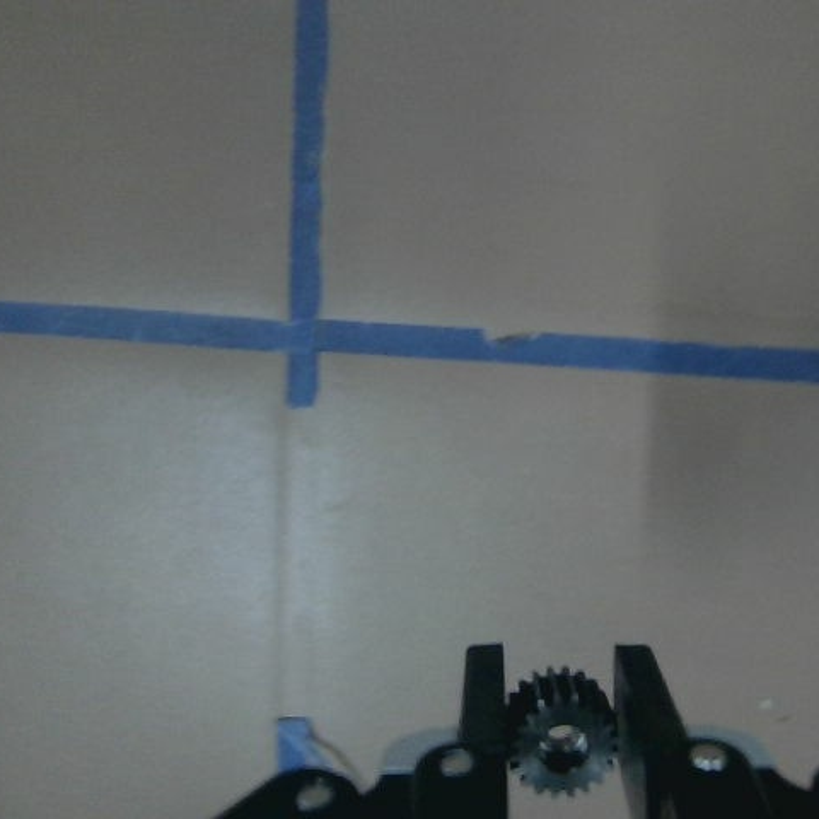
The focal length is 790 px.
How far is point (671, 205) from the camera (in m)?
0.231
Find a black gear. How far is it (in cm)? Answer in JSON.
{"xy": [562, 741], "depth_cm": 13.2}
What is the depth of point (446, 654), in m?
0.252
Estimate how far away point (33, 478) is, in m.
0.255
